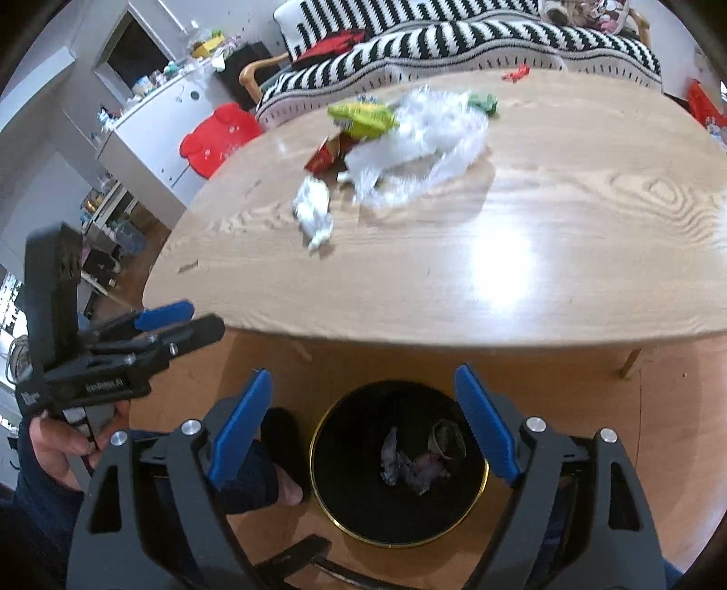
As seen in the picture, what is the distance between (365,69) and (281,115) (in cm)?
39.8

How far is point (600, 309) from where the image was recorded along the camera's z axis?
0.137 metres

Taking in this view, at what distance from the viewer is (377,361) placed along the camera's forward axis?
0.665 m

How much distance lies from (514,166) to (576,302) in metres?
0.153

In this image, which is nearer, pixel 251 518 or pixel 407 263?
pixel 407 263

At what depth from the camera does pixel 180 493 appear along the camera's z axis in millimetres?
44

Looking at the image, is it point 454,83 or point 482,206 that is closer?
point 482,206

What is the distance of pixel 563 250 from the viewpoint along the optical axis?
0.549ft

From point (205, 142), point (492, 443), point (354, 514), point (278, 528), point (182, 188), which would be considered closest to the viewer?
point (492, 443)

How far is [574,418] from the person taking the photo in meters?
0.411

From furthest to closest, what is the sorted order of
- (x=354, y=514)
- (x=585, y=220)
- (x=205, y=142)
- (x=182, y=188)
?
(x=182, y=188), (x=205, y=142), (x=354, y=514), (x=585, y=220)

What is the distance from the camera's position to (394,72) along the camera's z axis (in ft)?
2.238

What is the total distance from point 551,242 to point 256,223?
1.138ft

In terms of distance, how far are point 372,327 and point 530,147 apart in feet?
0.833

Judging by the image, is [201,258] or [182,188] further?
[182,188]

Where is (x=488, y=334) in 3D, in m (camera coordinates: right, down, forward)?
(0.079, 0.024, 0.166)

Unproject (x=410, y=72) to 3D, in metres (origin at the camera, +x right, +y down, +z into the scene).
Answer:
(0.149, -0.728, 0.677)

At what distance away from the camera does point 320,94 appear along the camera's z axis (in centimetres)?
81.4

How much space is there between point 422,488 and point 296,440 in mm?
339

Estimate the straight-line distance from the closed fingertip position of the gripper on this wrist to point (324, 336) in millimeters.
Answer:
94

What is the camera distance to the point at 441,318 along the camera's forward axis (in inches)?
7.26

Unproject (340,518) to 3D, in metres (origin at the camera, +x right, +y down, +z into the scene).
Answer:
(-0.035, 0.306, 0.294)

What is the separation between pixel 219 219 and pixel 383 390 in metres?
0.395

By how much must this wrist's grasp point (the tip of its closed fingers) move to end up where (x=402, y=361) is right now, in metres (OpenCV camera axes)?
(0.087, 0.114, 0.510)

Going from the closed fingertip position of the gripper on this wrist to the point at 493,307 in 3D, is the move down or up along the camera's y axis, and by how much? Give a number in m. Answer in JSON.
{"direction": "up", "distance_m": 0.030}

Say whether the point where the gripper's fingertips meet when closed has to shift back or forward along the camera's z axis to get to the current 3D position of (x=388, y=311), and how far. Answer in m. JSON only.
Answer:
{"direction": "forward", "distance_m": 0.075}

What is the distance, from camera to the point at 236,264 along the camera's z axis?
32.6 cm
